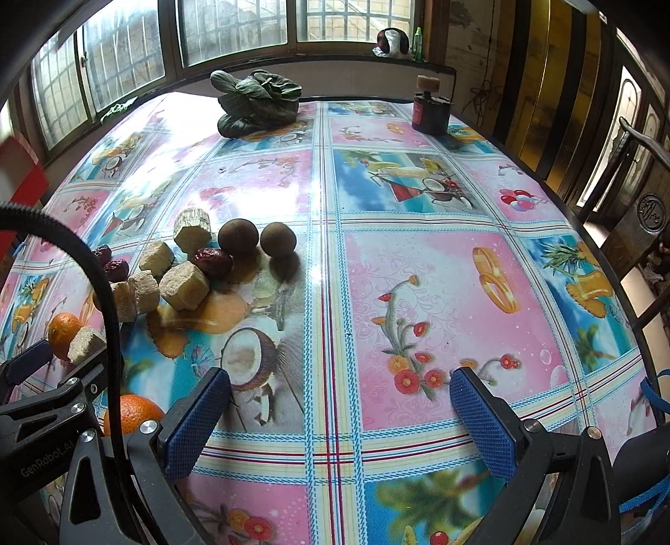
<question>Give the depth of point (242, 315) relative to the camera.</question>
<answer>Around 133 mm</answer>
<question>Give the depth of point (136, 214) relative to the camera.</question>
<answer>Around 198 mm</answer>
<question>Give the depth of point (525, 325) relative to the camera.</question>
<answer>Around 125 mm</answer>
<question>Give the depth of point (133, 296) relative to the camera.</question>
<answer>Around 117 mm</answer>
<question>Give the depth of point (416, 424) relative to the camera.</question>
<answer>Around 100 mm</answer>
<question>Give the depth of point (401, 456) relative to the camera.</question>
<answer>Around 91 mm</answer>
